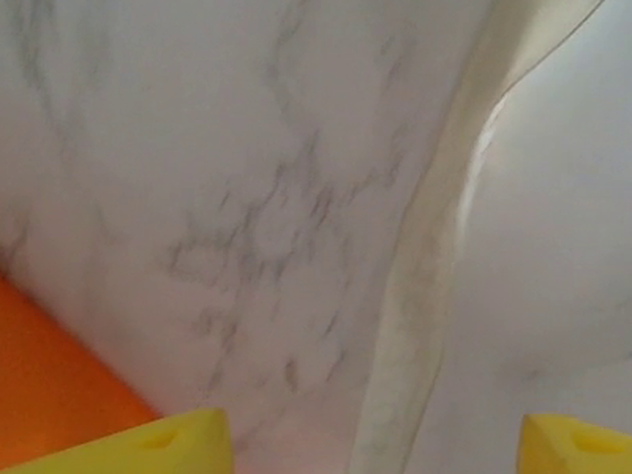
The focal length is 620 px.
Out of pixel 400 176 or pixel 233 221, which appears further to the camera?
pixel 233 221

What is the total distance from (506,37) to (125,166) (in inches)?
5.45

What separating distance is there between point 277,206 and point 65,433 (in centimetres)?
13.1

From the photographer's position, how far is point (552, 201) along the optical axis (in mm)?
137

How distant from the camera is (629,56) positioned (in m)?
0.114

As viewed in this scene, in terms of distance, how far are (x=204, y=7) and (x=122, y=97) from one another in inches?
1.95

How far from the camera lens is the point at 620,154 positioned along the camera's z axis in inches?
4.86

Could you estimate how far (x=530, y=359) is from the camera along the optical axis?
0.160 meters

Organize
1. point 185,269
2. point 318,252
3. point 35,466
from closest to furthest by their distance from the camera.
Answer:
1. point 35,466
2. point 318,252
3. point 185,269

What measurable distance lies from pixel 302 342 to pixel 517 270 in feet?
0.269

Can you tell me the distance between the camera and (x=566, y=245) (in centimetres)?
13.9

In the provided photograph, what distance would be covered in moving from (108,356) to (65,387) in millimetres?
25

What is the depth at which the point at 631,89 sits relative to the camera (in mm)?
117

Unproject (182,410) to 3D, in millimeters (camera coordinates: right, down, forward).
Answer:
(-55, 72, 267)

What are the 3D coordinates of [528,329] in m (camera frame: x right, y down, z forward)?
(0.054, 0.024, 0.156)

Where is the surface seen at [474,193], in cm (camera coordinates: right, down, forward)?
(3.8, -1.0, 14.7)

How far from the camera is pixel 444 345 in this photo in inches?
6.83

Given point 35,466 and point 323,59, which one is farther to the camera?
point 323,59

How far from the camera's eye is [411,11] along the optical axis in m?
0.135

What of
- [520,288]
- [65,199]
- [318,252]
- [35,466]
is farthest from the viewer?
[65,199]

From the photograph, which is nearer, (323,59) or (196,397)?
(323,59)

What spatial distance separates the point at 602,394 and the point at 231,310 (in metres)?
0.122

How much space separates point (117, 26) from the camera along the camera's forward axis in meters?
0.187
